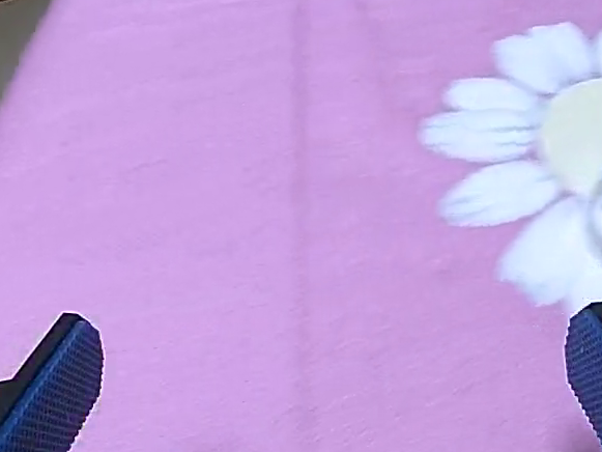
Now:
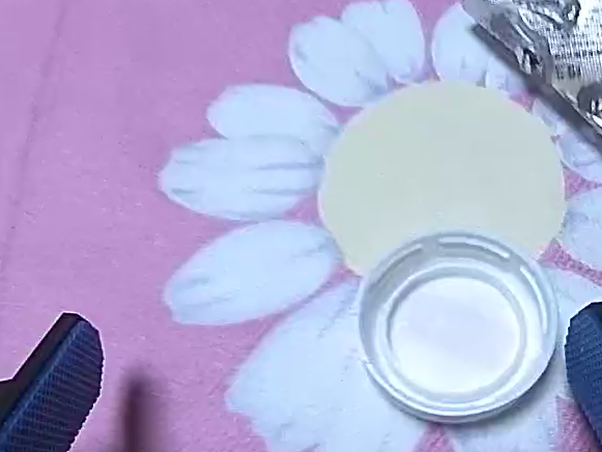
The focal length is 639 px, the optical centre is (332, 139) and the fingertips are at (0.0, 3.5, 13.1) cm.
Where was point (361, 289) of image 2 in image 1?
[581, 202]
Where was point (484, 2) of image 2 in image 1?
out of view
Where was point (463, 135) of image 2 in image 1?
out of view
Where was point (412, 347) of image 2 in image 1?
out of view
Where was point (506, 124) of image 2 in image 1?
out of view
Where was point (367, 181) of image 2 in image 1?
[570, 138]
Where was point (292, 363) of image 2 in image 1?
[542, 246]
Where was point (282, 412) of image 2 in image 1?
[539, 277]
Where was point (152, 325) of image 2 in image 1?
[435, 228]
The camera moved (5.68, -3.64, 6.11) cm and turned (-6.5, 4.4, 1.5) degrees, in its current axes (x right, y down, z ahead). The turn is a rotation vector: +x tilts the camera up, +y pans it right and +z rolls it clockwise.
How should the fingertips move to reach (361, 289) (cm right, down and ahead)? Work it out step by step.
Match in image 1: (581, 202)
Lens distortion: significant, but it mostly cancels in the depth
With the camera's turn undone = (581, 202) rotated by (6.5, -4.4, -1.5) degrees = (526, 123)
Parallax in y = 123 - 289 = -166 px
Pixels from centre = 123 - 139 = -16 px
Depth = (focal length * move down - pixels from centre * move ahead) / parallax = (639 * (-3.64) - (-16) * 6.11) / (-166) = (-2325.96 - (-97.76)) / (-166) = -2228.2 / (-166) = 13.4 cm
Right of the camera = (x - centre x) * depth / focal length = (361 - 332) * 13.4 / 639 = 0.6 cm
Down from the camera = (y - centre y) * depth / focal length = (289 - 139) * 13.4 / 639 = 3.1 cm
Offset = (right, down, depth) - fingertips = (0.6, 3.1, 13.4) - (0.0, 3.5, 13.1) = (0.6, -0.4, 0.3) cm
Would the fingertips close on that exact spot? yes
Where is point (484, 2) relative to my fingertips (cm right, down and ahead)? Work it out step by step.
Match in image 1: out of view, so can't triangulate
Depth ~ 16.6 cm
Right of the camera ~ 4.1 cm
Down from the camera ~ -3.7 cm
Offset = (right, down, depth) - fingertips = (4.1, -3.7, 16.6) - (0.0, 3.5, 13.1) = (4.1, -7.2, 3.5) cm
Would the fingertips close on that exact spot? no
